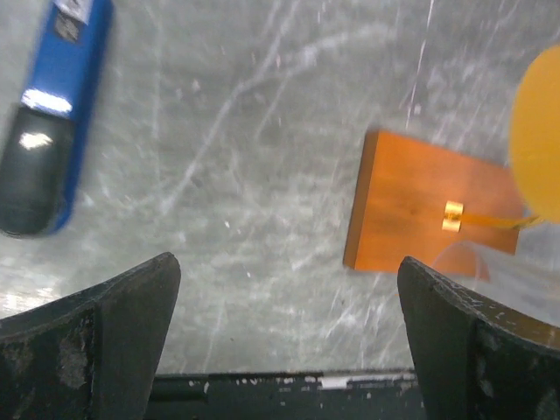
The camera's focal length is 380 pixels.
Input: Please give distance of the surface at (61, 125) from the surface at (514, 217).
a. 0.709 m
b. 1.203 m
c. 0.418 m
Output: c. 0.418 m
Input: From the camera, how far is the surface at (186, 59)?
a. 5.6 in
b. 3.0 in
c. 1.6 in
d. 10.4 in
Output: d. 10.4 in
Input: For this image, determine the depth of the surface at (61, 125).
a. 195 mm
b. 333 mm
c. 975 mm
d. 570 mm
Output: a. 195 mm
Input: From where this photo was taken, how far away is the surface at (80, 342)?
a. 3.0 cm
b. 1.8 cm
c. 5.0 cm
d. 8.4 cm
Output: d. 8.4 cm
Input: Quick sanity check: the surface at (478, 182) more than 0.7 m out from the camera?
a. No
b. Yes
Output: a. No
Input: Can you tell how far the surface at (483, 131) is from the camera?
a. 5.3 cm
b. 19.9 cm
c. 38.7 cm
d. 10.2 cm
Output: c. 38.7 cm
